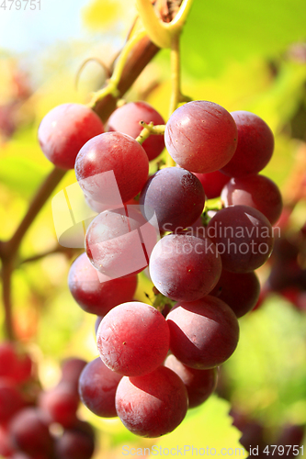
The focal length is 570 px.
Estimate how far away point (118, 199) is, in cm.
15.8
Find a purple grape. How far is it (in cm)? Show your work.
Position in the image: (185, 266)
Edges: (150, 263), (221, 271)
Span in pixels = sqrt((221 - 150)^2 + (271 - 263)^2) = 71 px
Real span: about 1.9 cm
Depth = focal length * real span / span in pixels = 570 * 1.9 / 71 = 15.3 cm
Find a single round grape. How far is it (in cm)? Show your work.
Position in the image: (133, 339)
Edges: (117, 372), (149, 306)
Span in pixels = sqrt((149 - 117)^2 + (372 - 306)^2) = 73 px
Real span: about 2.0 cm
Depth = focal length * real span / span in pixels = 570 * 2.0 / 73 = 15.6 cm
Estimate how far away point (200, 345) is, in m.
0.16
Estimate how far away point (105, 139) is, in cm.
15.3
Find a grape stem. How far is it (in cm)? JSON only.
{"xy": [150, 131], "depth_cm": 16.6}
